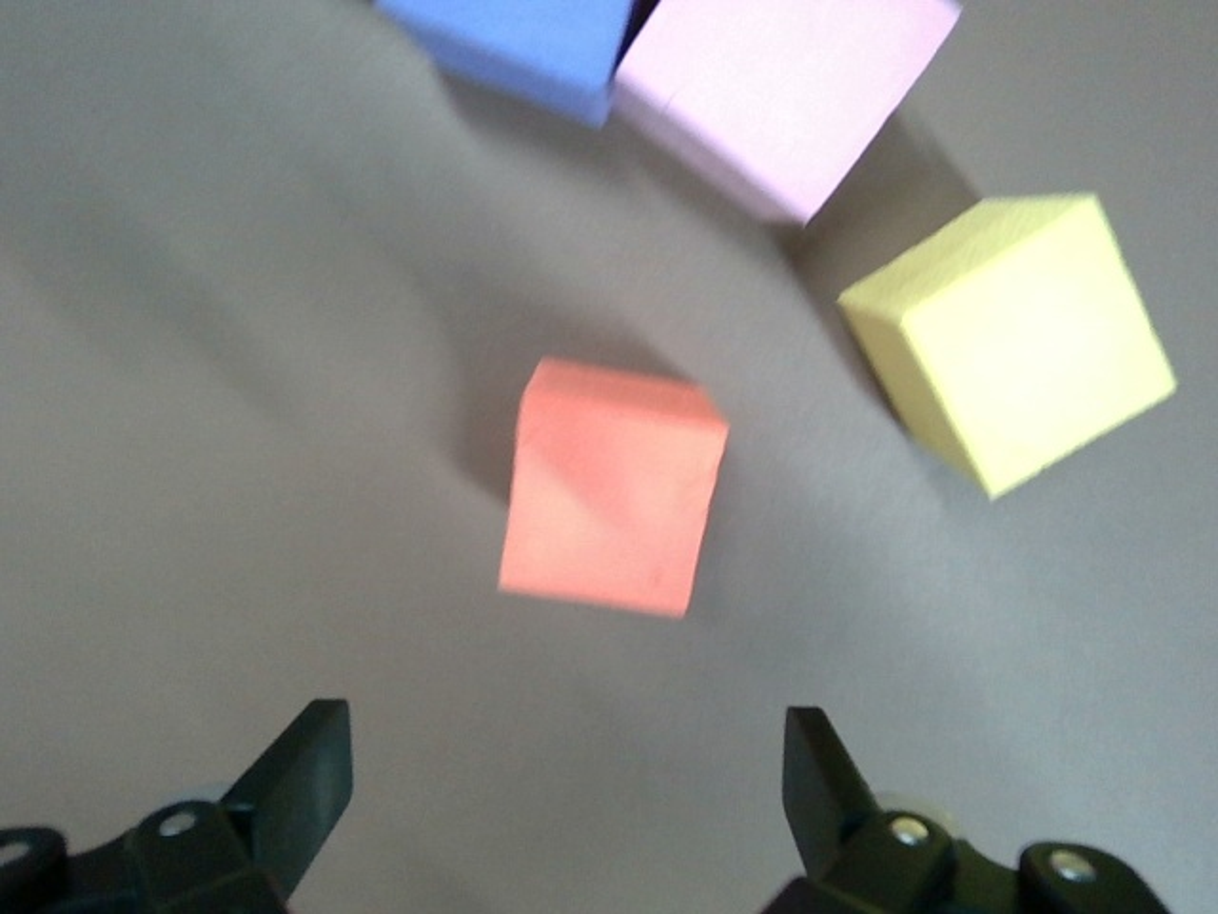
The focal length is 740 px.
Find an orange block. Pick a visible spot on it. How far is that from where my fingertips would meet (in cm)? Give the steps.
Where the fingertips would meet: at (568, 744), depth ≈ 16.4 cm
Orange block: at (619, 452), depth ≈ 21.5 cm
Ahead = object depth - fingertip depth = 21.5 - 16.4 = 5.1 cm
Right of the fingertips ≈ 1.2 cm
Down from the fingertips ≈ -6.6 cm
Straight-line distance = sqrt(ahead^2 + right^2 + down^2) = sqrt(5.1^2 + 1.2^2 + (-6.6)^2) = 8.4 cm
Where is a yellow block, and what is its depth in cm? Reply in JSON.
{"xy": [1009, 337], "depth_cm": 20.7}
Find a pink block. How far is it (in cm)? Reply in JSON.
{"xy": [767, 94], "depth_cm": 18.7}
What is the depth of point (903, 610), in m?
0.299
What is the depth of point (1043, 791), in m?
0.328
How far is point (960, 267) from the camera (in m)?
0.212
